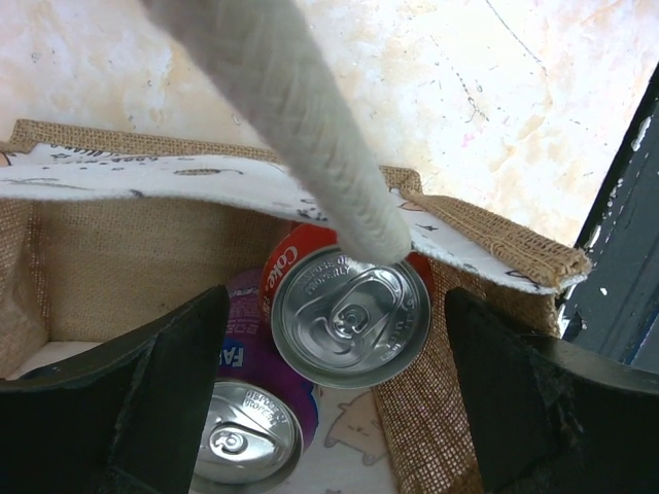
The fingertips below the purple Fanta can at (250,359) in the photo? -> No.
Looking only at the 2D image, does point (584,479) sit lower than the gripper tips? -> Yes.
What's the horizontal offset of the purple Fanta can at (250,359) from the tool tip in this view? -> Left by 32mm.
